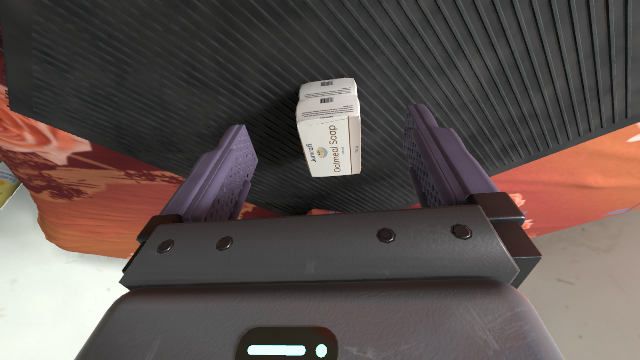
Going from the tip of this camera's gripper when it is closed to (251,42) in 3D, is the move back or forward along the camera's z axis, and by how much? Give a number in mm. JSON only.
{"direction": "forward", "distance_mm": 81}

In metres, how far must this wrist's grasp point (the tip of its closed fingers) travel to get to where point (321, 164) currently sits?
0.123

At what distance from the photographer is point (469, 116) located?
1.000ft

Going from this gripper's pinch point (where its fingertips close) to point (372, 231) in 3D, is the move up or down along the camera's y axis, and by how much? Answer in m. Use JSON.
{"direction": "down", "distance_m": 0.041}

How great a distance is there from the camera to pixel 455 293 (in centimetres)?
4.8

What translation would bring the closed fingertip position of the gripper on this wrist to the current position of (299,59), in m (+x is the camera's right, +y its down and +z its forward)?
(-0.024, -0.094, 0.094)

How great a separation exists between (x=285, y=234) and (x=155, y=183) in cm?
47.8

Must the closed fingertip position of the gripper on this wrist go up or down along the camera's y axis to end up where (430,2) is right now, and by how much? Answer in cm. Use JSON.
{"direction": "up", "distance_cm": 12.1}

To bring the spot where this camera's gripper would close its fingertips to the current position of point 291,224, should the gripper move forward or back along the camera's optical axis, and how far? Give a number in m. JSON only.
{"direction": "back", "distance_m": 0.083}

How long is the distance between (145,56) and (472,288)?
1.046 feet

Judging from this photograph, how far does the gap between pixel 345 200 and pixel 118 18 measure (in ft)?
1.291

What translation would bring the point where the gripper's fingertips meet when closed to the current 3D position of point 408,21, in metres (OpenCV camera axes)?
(0.076, -0.113, 0.065)

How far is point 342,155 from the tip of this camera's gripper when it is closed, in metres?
0.112

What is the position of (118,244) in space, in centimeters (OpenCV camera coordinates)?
(-53.5, 17.1, 64.7)

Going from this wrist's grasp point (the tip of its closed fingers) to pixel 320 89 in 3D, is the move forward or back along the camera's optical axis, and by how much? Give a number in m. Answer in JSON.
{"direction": "forward", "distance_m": 0.102}

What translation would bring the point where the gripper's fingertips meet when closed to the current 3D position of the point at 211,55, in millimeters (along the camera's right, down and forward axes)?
(-111, -96, 90)

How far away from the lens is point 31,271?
63.3 centimetres

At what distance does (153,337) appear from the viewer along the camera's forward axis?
5.0 cm

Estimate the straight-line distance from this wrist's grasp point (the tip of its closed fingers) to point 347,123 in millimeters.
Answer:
80

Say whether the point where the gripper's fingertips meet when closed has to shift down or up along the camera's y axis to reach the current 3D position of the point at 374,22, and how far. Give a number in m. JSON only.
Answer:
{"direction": "up", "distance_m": 0.113}
